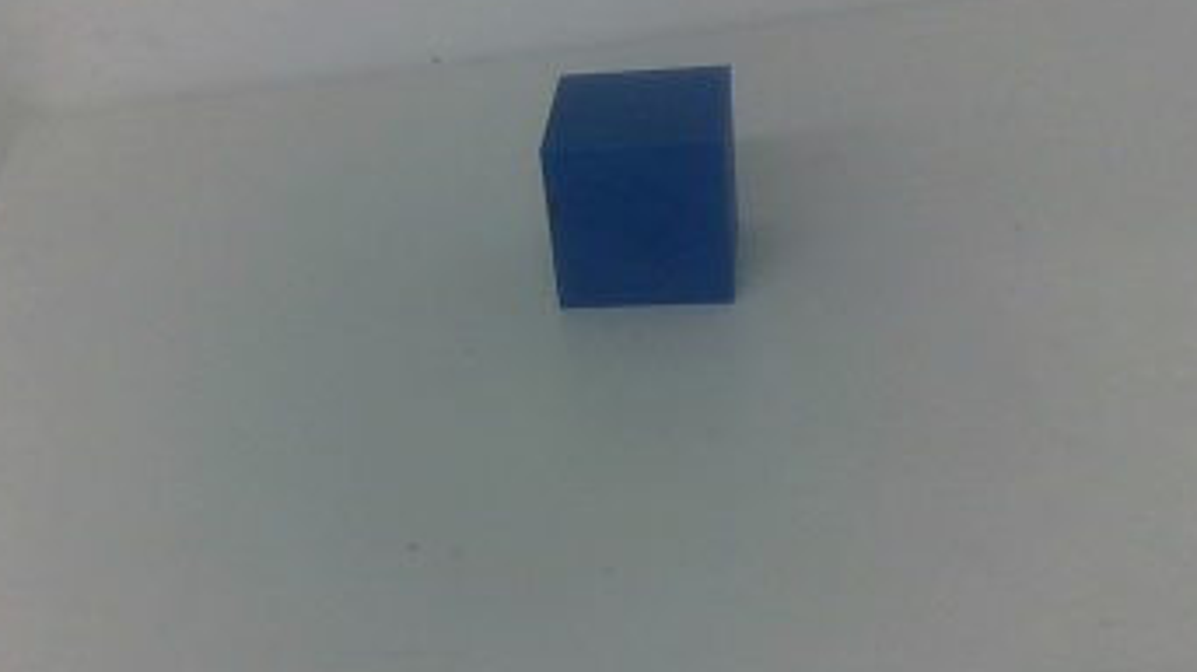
Estimate the blue cube's real width, not how big it looks in the image. Use m. Round it. Looks like 0.05 metres.
Need depth of the blue cube from the camera. Use m. Round it. 0.41 metres from the camera.
